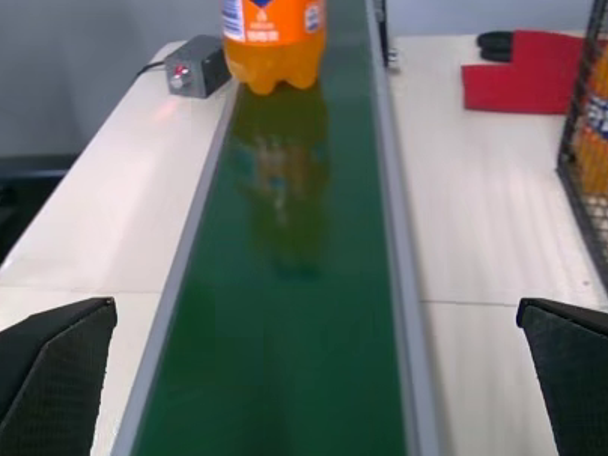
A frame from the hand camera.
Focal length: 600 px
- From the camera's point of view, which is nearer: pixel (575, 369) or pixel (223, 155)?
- pixel (575, 369)
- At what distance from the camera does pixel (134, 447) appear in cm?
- approx. 17.1 cm
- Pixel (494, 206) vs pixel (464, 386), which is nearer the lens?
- pixel (464, 386)
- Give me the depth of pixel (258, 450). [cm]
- approx. 16.7 cm
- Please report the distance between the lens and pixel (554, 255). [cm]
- approx. 34.6 cm
